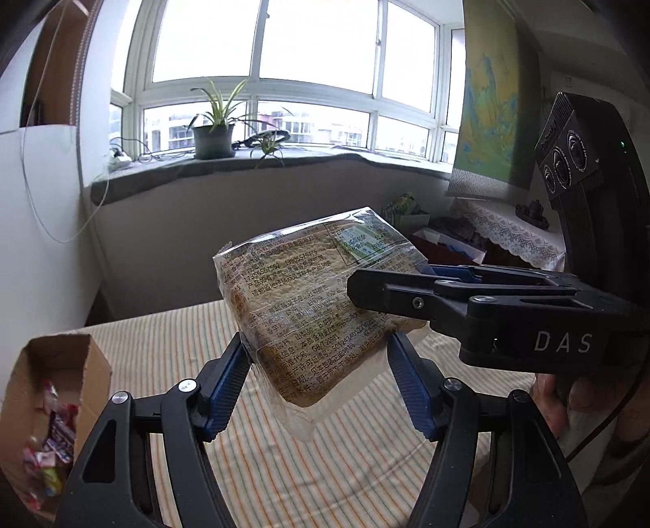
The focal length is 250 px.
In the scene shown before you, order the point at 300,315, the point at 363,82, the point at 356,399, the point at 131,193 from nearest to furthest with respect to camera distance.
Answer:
the point at 300,315
the point at 356,399
the point at 131,193
the point at 363,82

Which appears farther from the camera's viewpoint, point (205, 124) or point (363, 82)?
point (363, 82)

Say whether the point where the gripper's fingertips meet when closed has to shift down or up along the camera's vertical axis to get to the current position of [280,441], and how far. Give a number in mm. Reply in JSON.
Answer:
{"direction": "down", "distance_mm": 142}

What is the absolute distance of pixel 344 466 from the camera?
7.56 inches

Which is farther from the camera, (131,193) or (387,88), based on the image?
(387,88)

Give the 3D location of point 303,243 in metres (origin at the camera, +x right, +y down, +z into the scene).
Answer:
(-0.008, -0.013, 0.122)

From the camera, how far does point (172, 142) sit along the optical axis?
3.615 feet

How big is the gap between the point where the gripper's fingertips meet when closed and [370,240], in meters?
0.059

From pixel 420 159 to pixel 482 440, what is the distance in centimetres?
202.8

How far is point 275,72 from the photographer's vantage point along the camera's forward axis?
1159 mm

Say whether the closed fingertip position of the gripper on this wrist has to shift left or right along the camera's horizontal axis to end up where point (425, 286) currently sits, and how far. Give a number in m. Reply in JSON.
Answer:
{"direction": "right", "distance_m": 0.041}

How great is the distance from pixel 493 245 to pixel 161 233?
143.6cm

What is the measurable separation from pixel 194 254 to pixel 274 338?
2.489 feet

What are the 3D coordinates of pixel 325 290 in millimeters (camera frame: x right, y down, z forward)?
(2, 8, 109)

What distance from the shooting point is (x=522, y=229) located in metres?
0.879

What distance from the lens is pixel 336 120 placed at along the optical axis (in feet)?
4.907

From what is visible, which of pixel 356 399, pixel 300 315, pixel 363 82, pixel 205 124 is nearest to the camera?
pixel 300 315

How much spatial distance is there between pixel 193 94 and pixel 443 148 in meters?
2.065

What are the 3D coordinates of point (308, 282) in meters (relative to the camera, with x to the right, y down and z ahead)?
(-0.005, 0.005, 0.110)

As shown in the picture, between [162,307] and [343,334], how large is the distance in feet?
2.899

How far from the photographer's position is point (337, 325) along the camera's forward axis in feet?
0.329

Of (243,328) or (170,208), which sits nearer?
(243,328)

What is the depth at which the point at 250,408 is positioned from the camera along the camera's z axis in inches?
9.64

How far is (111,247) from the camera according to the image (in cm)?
58.5

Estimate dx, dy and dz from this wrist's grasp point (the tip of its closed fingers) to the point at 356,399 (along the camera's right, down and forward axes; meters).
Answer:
(0.043, 0.117, 0.136)

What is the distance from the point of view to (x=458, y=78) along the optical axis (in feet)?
4.921

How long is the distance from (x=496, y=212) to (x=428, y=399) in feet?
4.441
